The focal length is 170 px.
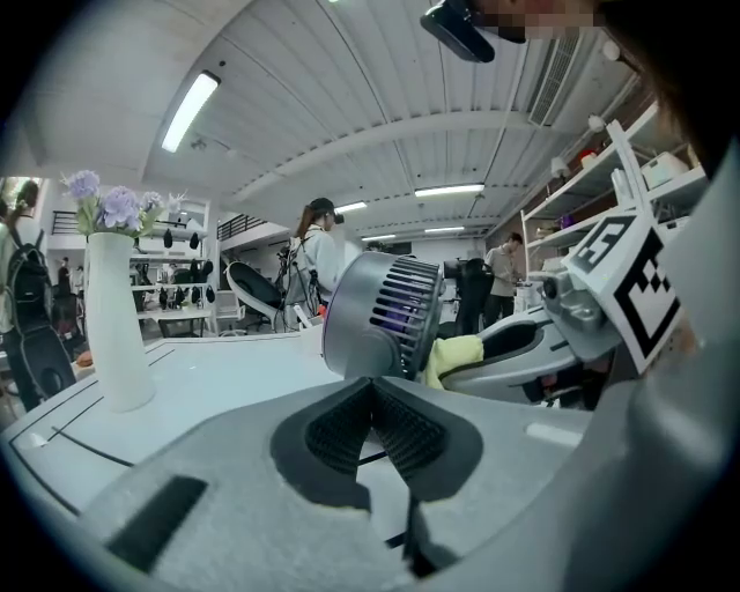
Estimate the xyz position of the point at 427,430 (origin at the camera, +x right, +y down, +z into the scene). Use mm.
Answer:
(25, 63, 64)

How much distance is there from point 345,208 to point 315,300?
9.640 ft

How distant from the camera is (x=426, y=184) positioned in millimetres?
3179

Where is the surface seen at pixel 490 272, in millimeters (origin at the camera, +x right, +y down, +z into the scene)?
(1054, -164, 1354)

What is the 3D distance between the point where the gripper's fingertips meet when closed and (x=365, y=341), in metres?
0.02

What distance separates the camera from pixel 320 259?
1002 millimetres

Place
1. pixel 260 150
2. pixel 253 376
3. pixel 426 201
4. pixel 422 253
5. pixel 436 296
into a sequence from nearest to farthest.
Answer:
pixel 436 296
pixel 253 376
pixel 260 150
pixel 426 201
pixel 422 253

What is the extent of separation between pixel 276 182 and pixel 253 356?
10.949ft

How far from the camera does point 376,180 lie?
10.122 feet

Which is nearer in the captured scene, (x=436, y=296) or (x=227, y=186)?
(x=436, y=296)

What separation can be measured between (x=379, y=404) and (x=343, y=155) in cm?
312.9

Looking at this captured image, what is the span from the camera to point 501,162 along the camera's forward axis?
2156mm

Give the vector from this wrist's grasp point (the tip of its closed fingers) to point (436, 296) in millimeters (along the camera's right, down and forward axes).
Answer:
(41, -49, 16)

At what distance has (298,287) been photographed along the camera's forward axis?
102.5cm

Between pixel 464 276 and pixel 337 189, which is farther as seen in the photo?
pixel 337 189

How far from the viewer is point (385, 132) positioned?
1.72 meters

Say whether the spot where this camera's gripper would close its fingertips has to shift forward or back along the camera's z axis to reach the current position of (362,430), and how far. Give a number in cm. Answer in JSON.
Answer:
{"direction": "back", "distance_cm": 2.6}

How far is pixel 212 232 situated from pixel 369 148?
128.25 inches

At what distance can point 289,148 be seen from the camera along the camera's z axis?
6.510 feet

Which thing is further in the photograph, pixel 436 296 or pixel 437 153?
pixel 437 153

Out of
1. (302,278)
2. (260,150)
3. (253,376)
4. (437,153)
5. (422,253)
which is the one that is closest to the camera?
(253,376)

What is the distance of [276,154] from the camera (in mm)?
2053

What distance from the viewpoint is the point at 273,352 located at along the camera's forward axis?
38.0 centimetres

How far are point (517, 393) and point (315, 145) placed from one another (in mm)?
3024

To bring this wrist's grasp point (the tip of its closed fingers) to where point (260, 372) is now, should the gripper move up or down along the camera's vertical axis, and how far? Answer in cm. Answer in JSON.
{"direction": "down", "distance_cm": 10.1}

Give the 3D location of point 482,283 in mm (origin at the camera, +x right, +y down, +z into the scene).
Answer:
(942, -60, 1322)

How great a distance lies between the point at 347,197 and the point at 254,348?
13.247 ft
